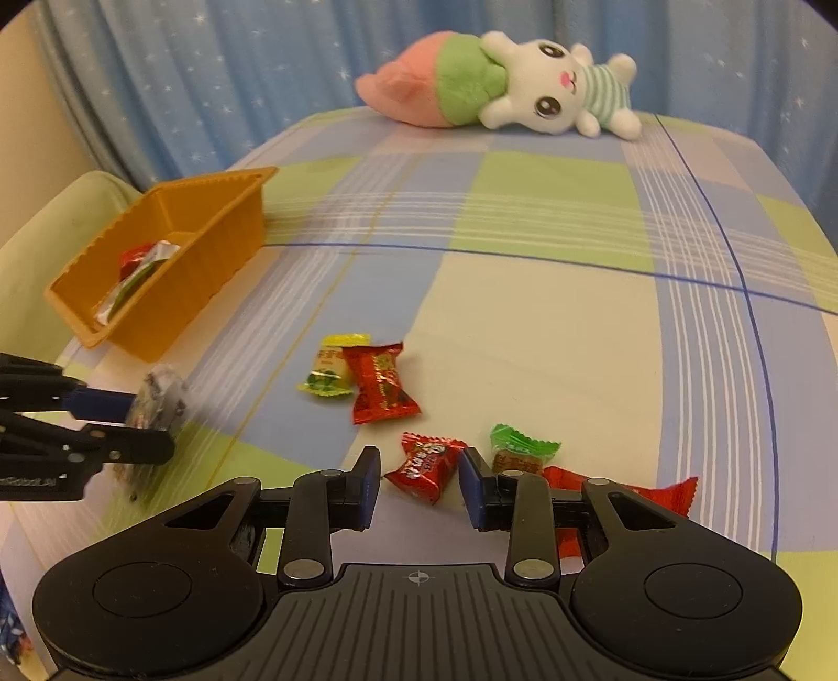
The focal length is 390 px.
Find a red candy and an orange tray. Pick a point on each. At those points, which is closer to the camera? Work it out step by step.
Red candy: pixel (423, 476), depth ≈ 14.8 cm
Orange tray: pixel (202, 201), depth ≈ 36.1 cm
Depths: 14.8 < 36.1
Answer: red candy
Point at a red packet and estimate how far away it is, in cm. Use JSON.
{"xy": [382, 398], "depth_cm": 19.4}
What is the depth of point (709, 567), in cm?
4.7
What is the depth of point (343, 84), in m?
0.621
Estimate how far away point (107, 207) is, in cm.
89.0
